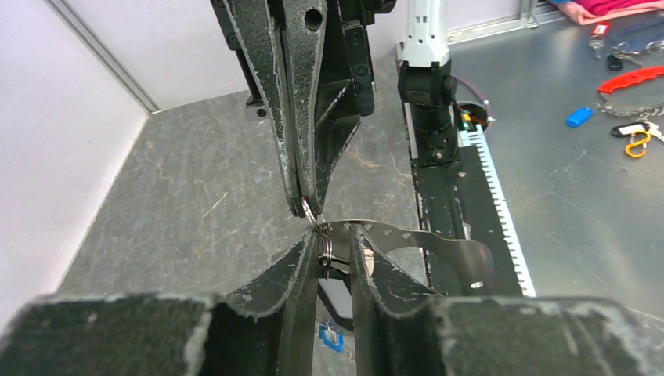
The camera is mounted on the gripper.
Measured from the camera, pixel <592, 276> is 420 mm away.
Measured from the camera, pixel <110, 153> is 853 mm away.
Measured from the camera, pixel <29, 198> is 664 mm away.
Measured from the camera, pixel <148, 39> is 839 mm away.
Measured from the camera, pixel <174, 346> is 31 mm away.
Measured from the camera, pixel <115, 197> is 779 mm away.
